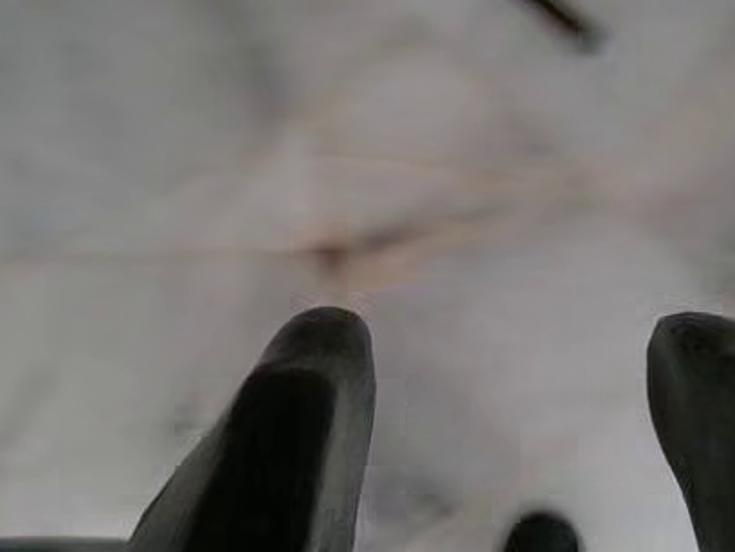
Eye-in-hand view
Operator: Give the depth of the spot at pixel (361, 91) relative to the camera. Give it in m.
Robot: ~0.762m
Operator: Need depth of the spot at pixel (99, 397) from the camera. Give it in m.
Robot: ~0.767m
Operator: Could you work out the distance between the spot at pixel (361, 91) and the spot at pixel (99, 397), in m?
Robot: ~0.415m
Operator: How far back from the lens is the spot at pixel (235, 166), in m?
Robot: ~0.774m
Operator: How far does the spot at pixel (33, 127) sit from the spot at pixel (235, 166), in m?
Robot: ~0.235m
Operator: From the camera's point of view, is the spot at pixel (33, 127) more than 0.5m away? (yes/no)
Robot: yes
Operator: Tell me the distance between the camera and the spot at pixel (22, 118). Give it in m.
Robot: ~0.820m
